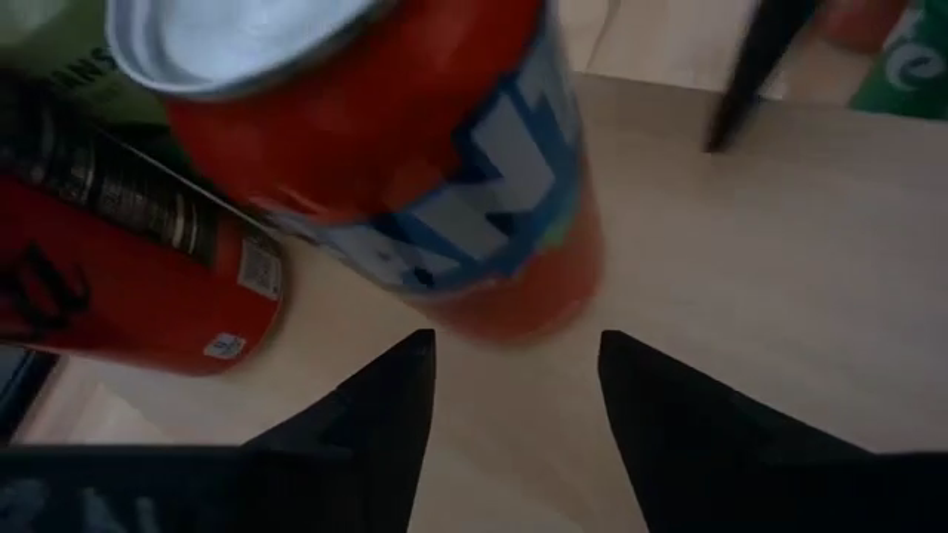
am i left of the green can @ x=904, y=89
yes
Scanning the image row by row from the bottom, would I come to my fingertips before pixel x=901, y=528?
no
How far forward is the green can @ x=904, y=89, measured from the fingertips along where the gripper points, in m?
0.131 m
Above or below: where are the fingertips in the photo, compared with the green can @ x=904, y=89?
below
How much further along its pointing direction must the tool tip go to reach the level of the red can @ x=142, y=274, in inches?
1.1 in
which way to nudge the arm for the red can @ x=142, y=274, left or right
left
